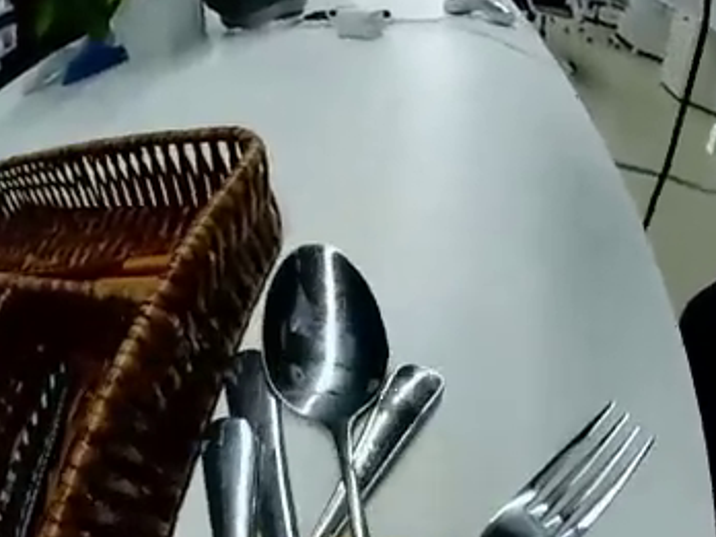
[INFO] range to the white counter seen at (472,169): 24.7 cm
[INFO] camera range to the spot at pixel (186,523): 11.5 cm
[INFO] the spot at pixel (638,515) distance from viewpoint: 10.5 cm
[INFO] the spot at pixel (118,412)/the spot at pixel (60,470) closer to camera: The spot at pixel (118,412)
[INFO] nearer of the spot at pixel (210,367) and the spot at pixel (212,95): The spot at pixel (210,367)
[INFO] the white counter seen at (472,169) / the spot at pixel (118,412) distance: 22.1 cm
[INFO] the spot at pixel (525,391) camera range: 14.4 cm
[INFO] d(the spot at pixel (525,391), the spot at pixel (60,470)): 17.7 cm
